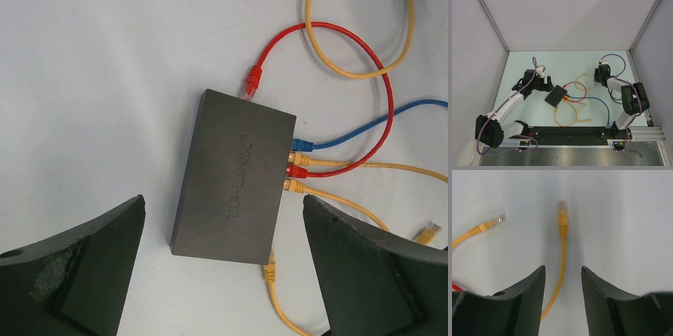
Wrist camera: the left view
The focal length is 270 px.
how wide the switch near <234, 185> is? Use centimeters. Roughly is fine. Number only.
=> 10
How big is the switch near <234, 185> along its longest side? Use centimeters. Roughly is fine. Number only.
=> 15
